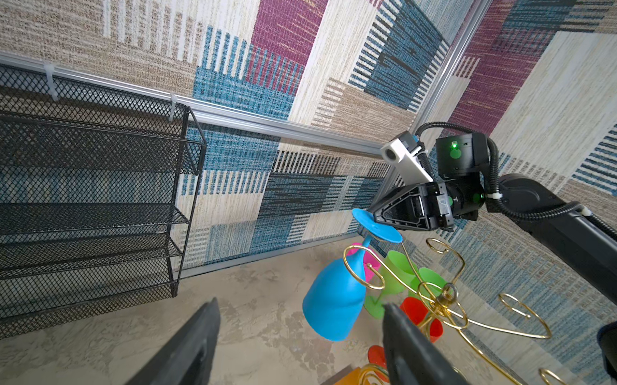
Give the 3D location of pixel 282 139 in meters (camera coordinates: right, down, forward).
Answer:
(-0.068, -0.124, 0.564)

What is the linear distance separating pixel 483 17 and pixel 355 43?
0.523 m

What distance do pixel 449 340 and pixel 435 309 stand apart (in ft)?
1.905

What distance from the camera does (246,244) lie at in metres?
0.679

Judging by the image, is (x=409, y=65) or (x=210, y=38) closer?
(x=210, y=38)

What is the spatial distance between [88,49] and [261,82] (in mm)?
259

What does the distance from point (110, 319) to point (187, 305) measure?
129mm

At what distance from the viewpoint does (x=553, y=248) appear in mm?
336

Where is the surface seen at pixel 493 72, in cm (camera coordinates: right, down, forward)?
(56.5, -34.6, 71.4)

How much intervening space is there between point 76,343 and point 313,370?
0.422 meters

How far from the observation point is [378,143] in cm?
74.2

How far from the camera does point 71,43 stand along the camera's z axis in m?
0.280

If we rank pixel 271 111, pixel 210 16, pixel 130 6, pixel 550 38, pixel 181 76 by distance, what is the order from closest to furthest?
pixel 130 6 → pixel 210 16 → pixel 181 76 → pixel 271 111 → pixel 550 38

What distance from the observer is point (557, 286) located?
63.6cm

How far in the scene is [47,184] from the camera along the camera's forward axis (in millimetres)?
341

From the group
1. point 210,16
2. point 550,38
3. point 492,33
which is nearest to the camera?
point 210,16

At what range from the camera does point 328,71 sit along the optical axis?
20.86 inches

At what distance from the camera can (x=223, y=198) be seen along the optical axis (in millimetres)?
554

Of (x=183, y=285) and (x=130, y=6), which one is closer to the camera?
(x=130, y=6)

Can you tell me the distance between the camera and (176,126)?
364mm

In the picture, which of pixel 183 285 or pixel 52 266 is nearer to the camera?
pixel 52 266

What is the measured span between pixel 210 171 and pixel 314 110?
28.6cm

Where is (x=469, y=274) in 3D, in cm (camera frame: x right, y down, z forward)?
(52.8, 25.2, 78.4)
